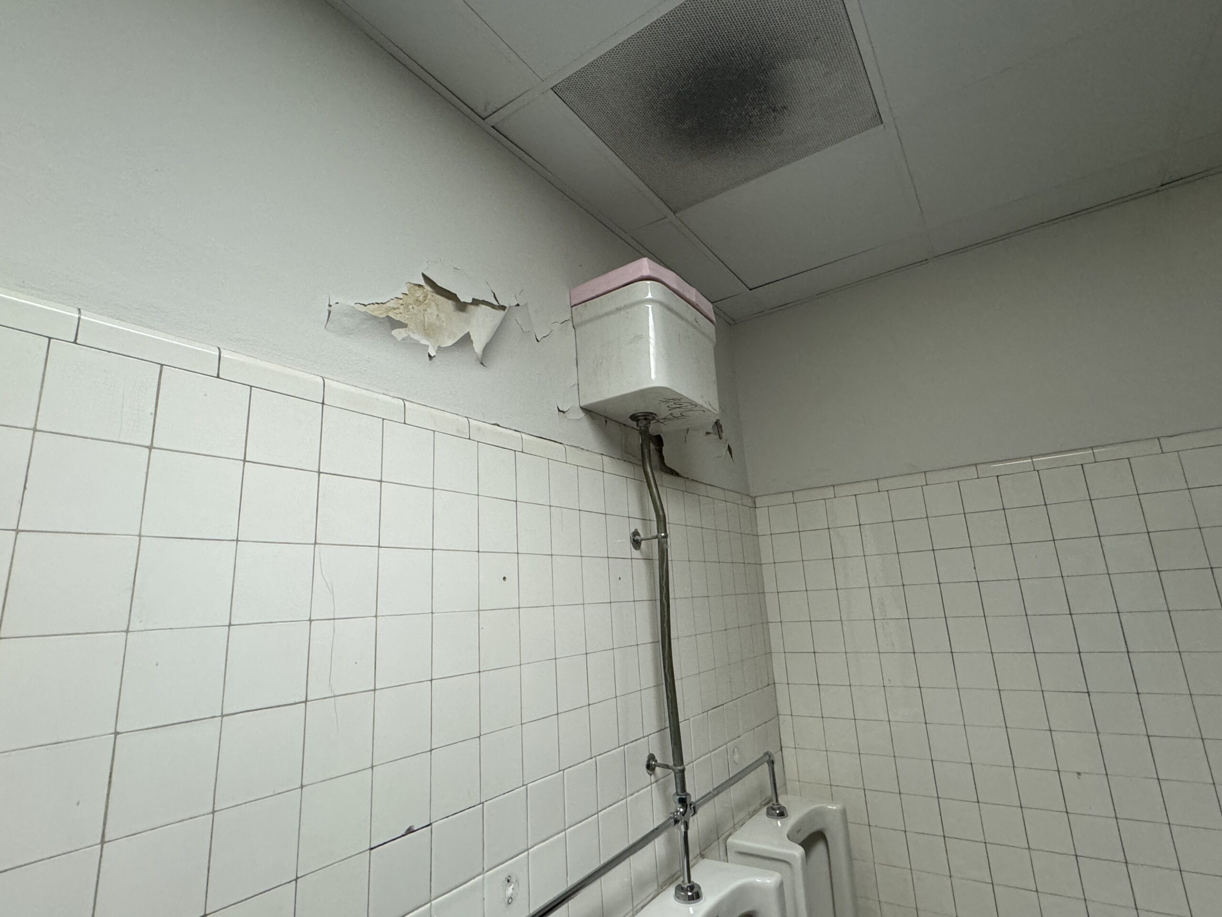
1. How long is the chrome flush pipe at (668, 663) please? (in feet)
3.7ft.
2. depth from camera for the chrome pipe connector at (684, 823)
(in feet)
5.2ft.
3. Give me the longest visible dimension of the chrome pipe connector at (684, 823). (in feet)
0.8ft.
